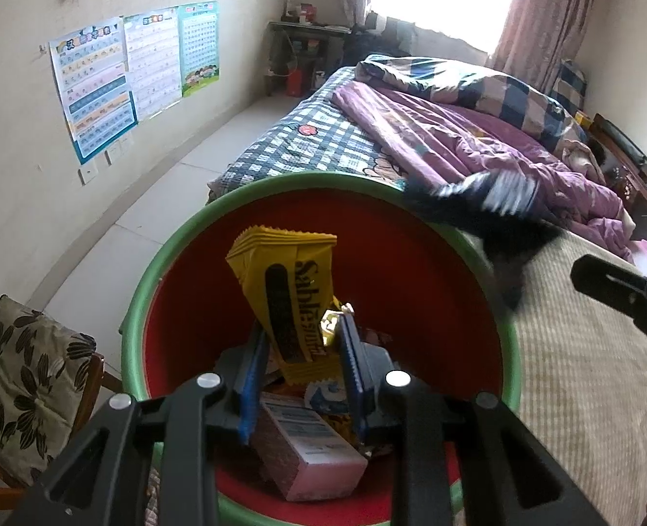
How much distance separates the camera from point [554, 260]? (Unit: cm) Roughly 31.2 centimetres from the viewpoint.
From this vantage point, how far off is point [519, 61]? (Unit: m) 1.781 metres, roughly.
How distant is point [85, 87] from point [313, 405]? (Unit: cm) Around 136.3 centimetres, point to point.
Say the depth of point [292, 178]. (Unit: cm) Approximately 21.6 centimetres.
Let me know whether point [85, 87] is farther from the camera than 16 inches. yes
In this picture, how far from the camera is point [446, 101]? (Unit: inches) That's 54.5 inches.
